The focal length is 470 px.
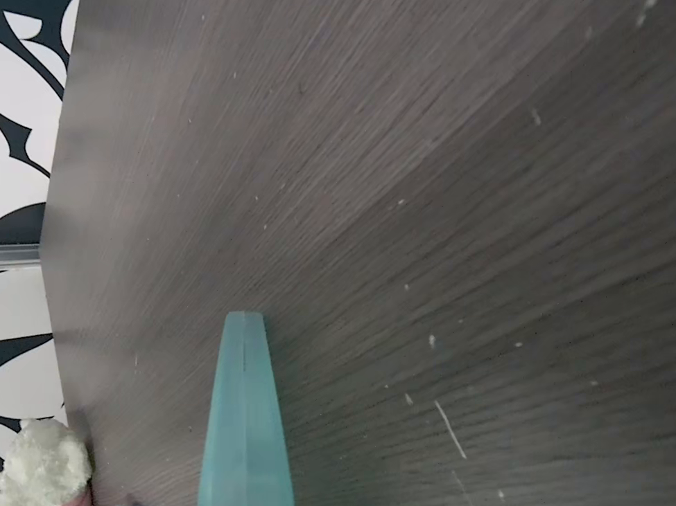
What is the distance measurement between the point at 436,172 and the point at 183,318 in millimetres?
215

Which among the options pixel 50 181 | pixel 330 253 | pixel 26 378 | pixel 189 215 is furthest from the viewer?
pixel 26 378

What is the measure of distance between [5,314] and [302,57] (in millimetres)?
858

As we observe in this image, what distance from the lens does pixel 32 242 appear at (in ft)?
2.725

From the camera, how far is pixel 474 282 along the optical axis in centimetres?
13.8

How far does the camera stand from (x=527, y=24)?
0.125 metres

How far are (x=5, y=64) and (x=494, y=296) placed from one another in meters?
0.618

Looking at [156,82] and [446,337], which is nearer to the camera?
[446,337]

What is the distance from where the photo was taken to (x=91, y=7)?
422 mm

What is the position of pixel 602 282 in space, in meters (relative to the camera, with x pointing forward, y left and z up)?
(0.114, -0.057, -0.007)

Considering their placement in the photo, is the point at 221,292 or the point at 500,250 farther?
the point at 221,292

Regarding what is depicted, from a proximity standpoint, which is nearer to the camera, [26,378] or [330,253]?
[330,253]

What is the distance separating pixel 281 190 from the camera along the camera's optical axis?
20.7cm

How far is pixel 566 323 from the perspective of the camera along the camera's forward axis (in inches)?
4.73

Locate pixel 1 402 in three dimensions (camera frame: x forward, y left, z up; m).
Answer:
(0.712, 0.587, -0.243)

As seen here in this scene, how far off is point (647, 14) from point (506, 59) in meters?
0.029

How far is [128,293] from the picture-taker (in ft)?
1.321

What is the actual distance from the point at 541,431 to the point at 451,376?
0.028 meters

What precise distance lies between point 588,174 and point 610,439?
0.056 m

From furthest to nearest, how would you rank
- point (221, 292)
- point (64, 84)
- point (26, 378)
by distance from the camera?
1. point (26, 378)
2. point (64, 84)
3. point (221, 292)

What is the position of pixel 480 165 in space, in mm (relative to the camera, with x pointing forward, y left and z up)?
(135, -37, 21)

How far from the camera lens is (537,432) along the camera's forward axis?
0.414ft

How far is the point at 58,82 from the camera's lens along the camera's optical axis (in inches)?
22.12
